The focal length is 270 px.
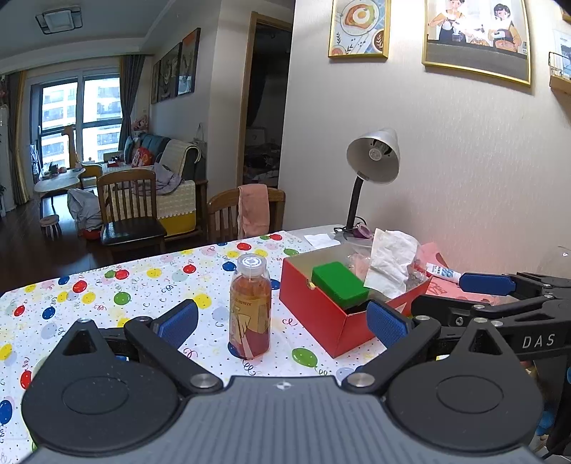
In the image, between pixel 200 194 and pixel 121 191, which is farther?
pixel 200 194

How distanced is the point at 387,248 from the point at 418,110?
22.39 inches

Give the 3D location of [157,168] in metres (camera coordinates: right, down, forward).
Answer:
(-1.050, -0.581, 2.013)

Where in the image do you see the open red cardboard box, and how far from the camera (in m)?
(321,314), 0.465 m

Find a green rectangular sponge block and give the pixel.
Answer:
(339, 283)

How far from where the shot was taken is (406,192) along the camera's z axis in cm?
86.4

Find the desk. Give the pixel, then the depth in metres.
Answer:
(107,299), 0.507 metres

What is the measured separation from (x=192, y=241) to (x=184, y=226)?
0.209 metres

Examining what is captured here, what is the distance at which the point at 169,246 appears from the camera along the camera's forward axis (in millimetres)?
2108

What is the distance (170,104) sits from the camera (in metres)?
2.748

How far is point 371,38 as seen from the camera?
763 millimetres

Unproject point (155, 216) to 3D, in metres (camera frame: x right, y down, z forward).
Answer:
(-0.921, -0.152, 1.780)

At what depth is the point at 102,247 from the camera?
207.6cm

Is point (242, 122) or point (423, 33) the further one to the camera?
point (242, 122)

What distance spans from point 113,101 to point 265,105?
2.694m

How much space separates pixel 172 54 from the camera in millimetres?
2462

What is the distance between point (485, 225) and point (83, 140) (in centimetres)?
515.9

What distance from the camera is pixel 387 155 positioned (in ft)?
2.049

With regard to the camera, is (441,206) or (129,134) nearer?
(441,206)

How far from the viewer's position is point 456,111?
0.639 m
